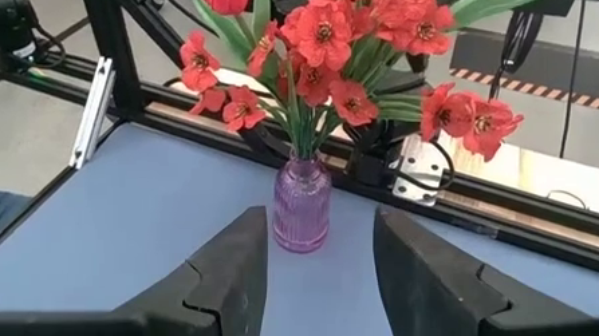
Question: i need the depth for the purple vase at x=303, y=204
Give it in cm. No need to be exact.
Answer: Approx. 44 cm.

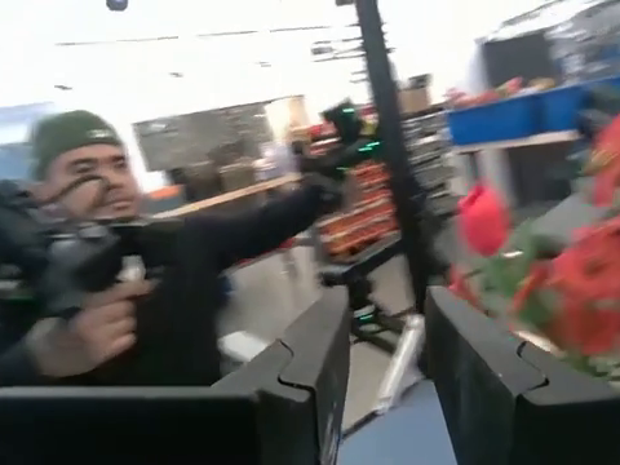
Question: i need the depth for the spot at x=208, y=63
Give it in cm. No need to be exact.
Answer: Approx. 438 cm.

